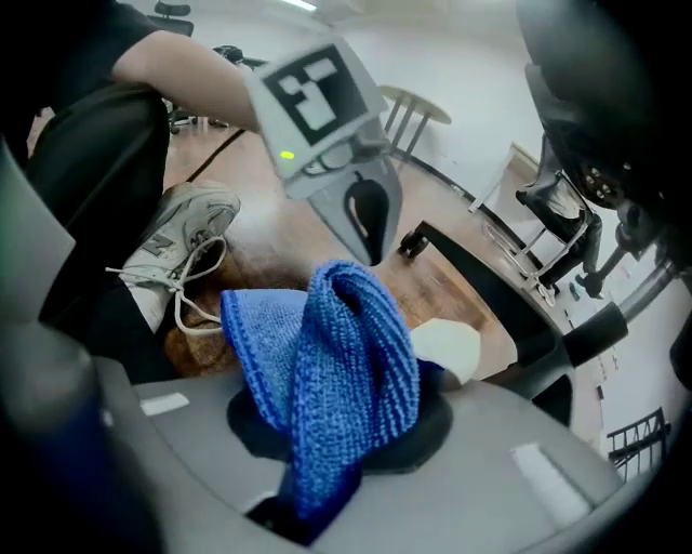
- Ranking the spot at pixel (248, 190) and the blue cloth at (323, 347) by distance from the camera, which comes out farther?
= spot at pixel (248, 190)
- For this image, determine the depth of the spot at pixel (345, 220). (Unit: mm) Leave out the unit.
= 153
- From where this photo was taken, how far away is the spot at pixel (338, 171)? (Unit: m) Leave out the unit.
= 0.123
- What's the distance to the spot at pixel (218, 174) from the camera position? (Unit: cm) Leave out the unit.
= 38.9
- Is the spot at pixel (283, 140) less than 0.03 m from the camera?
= no
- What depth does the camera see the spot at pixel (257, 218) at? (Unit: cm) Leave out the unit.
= 31.3
